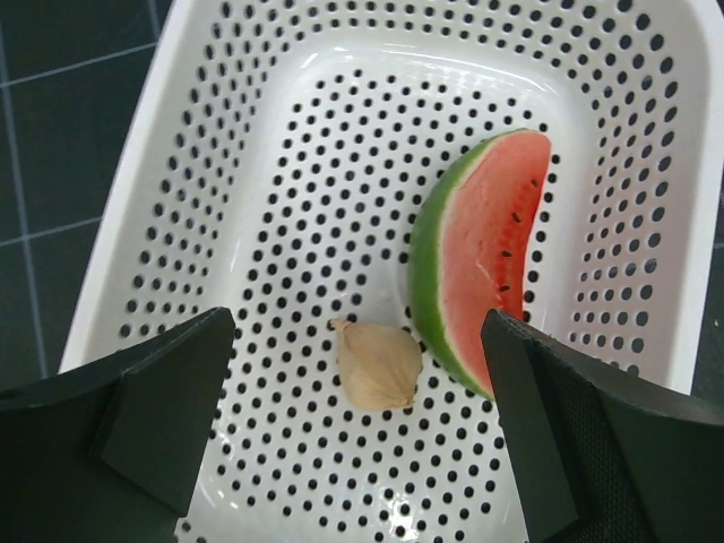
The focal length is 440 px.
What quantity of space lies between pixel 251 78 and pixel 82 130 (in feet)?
0.419

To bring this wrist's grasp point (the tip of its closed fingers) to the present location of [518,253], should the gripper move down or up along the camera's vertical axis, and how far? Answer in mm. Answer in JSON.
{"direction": "up", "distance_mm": 27}

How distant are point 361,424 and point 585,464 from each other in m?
0.178

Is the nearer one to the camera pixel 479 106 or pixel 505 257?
pixel 505 257

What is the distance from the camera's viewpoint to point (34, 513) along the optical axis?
65 mm

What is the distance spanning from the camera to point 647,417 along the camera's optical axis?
0.065m

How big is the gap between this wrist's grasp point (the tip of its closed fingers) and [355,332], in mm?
77

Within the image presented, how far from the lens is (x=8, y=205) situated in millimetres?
283

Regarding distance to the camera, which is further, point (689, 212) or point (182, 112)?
point (182, 112)

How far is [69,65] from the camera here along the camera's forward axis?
0.293m

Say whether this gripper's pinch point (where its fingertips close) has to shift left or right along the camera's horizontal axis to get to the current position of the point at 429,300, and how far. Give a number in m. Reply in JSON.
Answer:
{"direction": "right", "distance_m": 0.034}

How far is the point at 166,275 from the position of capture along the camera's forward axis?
21.8 cm

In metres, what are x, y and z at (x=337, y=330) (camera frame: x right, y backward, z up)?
(-0.014, -0.246, -0.033)

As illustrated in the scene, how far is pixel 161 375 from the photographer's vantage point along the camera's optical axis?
0.099 metres

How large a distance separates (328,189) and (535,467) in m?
0.196

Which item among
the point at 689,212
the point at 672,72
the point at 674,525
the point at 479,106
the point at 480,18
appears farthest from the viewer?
the point at 479,106

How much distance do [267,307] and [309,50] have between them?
158 mm

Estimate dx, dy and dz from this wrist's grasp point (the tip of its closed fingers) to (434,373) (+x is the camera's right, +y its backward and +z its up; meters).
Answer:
(0.043, -0.099, -0.040)

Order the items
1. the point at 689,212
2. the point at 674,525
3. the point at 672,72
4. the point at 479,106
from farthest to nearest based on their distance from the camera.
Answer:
1. the point at 479,106
2. the point at 672,72
3. the point at 689,212
4. the point at 674,525

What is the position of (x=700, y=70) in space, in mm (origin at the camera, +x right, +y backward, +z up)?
(140, -183, 83)

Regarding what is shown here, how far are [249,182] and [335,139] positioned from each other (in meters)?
0.058

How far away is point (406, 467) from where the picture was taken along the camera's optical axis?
244 mm

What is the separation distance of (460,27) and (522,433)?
230 millimetres

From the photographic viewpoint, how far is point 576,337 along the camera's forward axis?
229 millimetres

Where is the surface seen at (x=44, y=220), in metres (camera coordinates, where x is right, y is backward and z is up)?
(-0.204, -0.280, 0.033)

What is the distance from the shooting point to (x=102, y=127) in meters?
0.286

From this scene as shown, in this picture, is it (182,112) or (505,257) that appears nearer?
(182,112)
